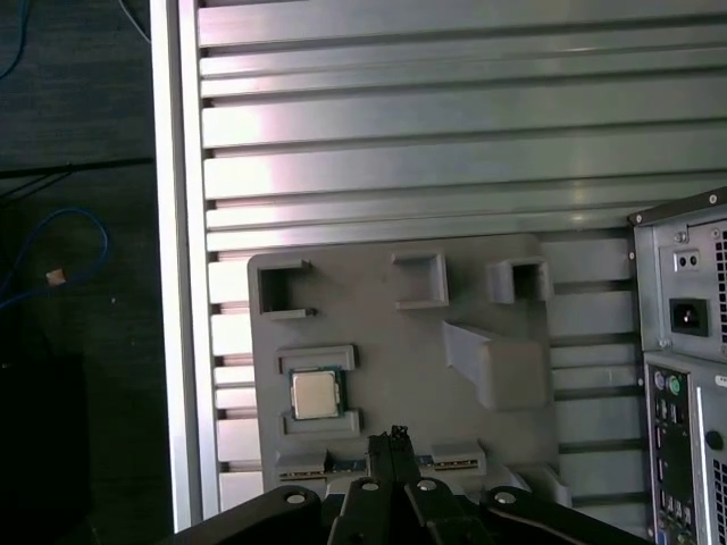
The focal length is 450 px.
Camera distance of the cpu at (317,393)?

About 317 millimeters.

Camera distance of the slatted table at (398,125)?

About 342 millimeters.

Camera distance of the point at (556,358)?

About 335 millimeters.

